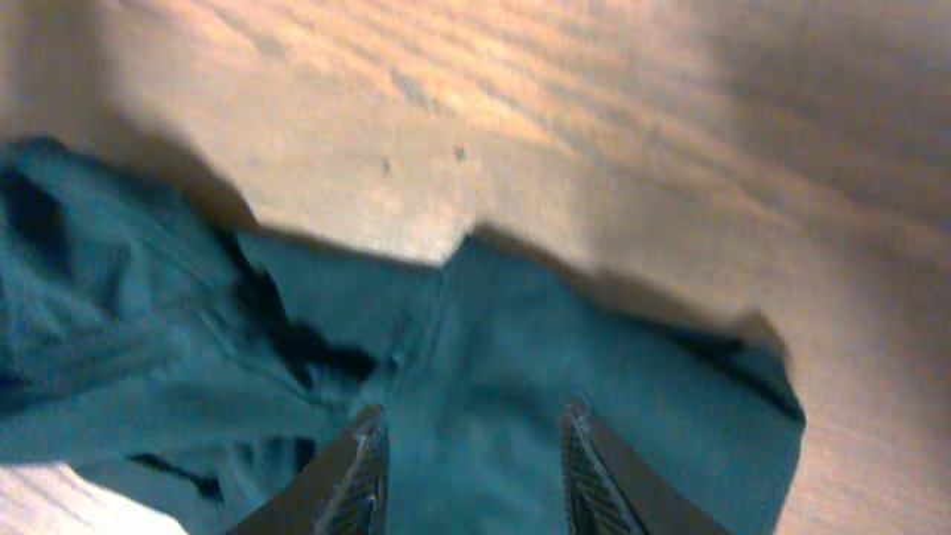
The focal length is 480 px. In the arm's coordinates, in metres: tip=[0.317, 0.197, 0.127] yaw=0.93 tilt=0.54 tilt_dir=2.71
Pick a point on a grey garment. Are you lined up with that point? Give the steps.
Grey garment: pixel (205, 342)
Going straight down, the gripper lands at: (506, 369)
Gap right in the picture ≈ -0.128 m
Gap up in the picture ≈ 0.012 m
Picture right, in the arm's axes = (cos(yaw), sin(yaw)) = (cos(0.93), sin(0.93)) = (0.598, 0.802)
Picture up, in the arm's axes = (-sin(yaw), cos(yaw)) = (-0.802, 0.598)
Move = gap right × picture right + gap up × picture up = -0.128 × (0.598, 0.802) + 0.012 × (-0.802, 0.598) = (-0.086, -0.095) m
Target = tip + move = (0.317, 0.197) + (-0.086, -0.095) = (0.231, 0.102) m
Distance to move = √((-0.086)² + (-0.095)²) = 0.128 m
Lined up (within 0.02 m)? 0.128 ≥ 0.02, so no
